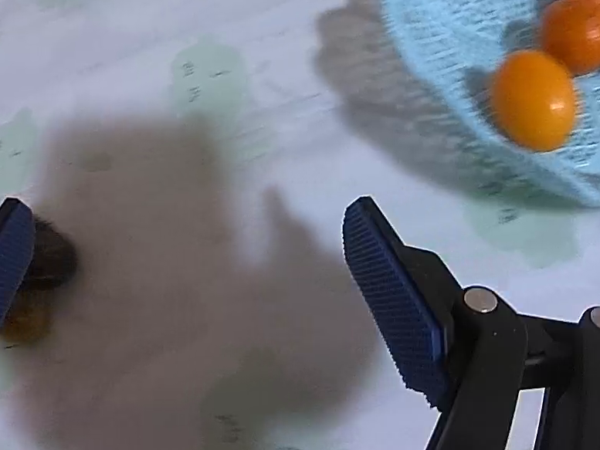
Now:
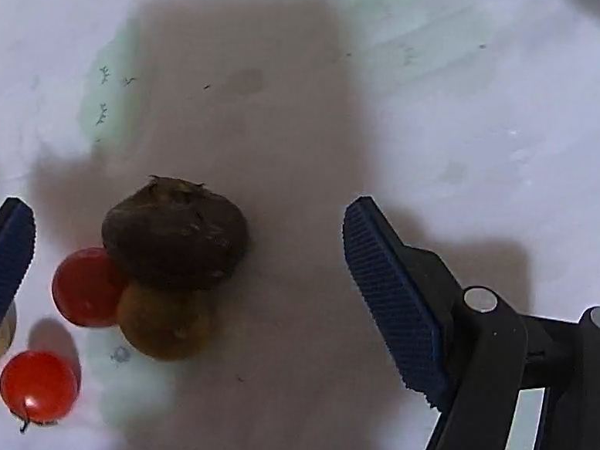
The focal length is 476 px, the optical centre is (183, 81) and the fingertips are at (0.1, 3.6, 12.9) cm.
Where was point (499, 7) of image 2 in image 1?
[288, 128]
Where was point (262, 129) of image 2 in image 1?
[101, 195]
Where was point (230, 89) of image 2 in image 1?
[86, 167]
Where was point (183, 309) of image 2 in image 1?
[24, 299]
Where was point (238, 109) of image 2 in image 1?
[89, 180]
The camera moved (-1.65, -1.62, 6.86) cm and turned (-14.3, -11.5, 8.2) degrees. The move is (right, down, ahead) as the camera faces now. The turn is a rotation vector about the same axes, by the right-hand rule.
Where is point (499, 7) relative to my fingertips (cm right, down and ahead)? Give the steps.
In image 1: (288, 128)
Lens distortion: too large to triangulate
Depth by eye ≈ 13.3 cm
Right of the camera ≈ 10.6 cm
Down from the camera ≈ -2.5 cm
Offset = (right, down, depth) − fingertips = (10.6, -2.5, 13.3) − (0.1, 3.6, 12.9) = (10.5, -6.1, 0.4) cm
Would the fingertips close on that exact spot? no
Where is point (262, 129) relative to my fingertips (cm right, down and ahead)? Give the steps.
In image 1: (101, 195)
Lens distortion: small
Corrected for the turn = (101, 195) rotated by (14.3, 11.5, -8.2) degrees = (206, 77)
Shift in x = 206 − 262 = -56 px
Pixels from centre = 206 − 183 = 23 px
Depth = (focal length × move right − pixels from centre × move ahead) ÷ shift = (476 × (-1.65) − 23 × 6.86) ÷ (-56) = (-785.4 − 157.78) ÷ (-56) = -943.18 ÷ (-56) = 16.8 cm
Right of the camera = (x − centre x) × depth ÷ focal length = (262 − 183) × 16.8 ÷ 476 = 2.8 cm
Down from the camera = (y − centre y) × depth ÷ focal length = (129 − 81) × 16.8 ÷ 476 = 1.7 cm
Offset = (right, down, depth) − fingertips = (2.8, 1.7, 16.8) − (0.1, 3.6, 12.9) = (2.7, -1.9, 3.9) cm
Would the fingertips close on that exact spot? no
